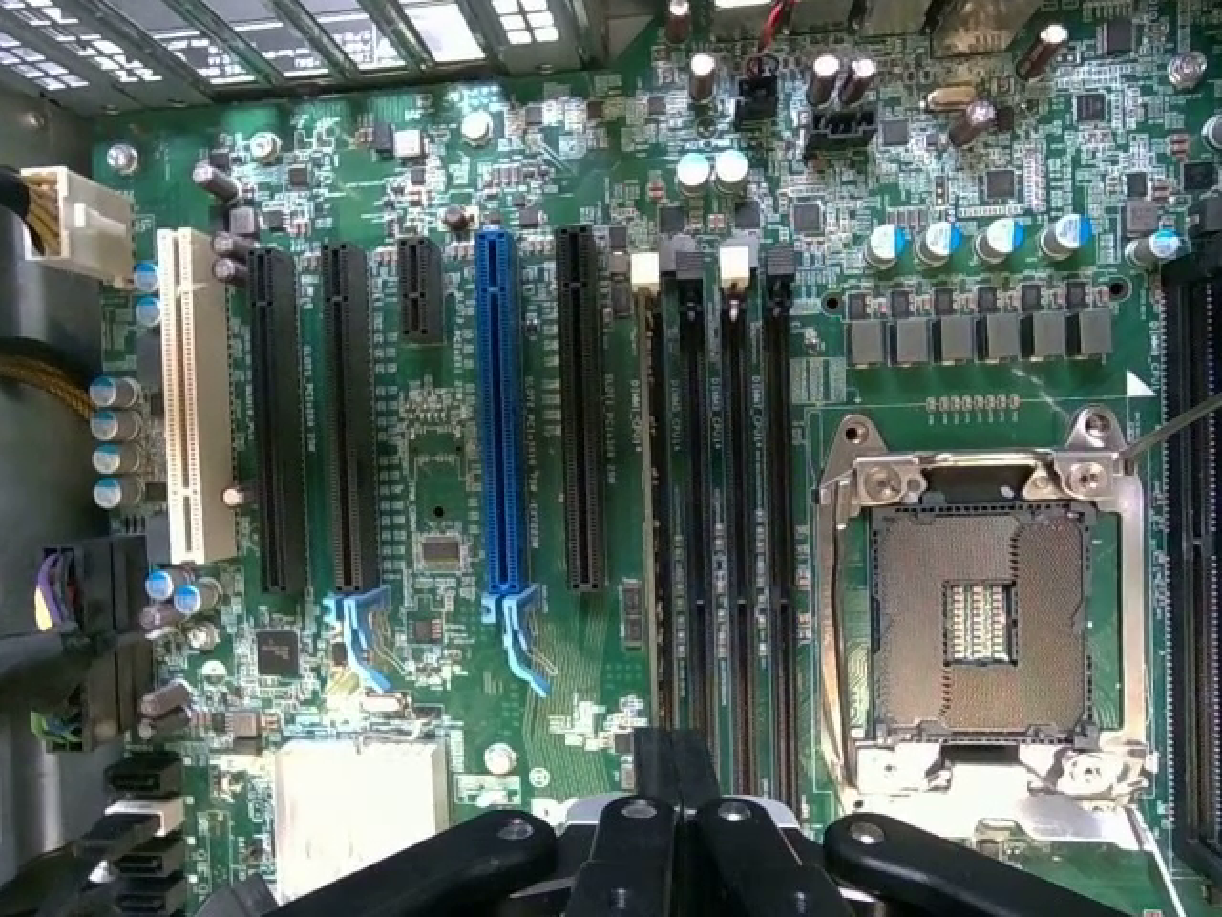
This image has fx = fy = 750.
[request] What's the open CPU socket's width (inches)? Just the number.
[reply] 3.0
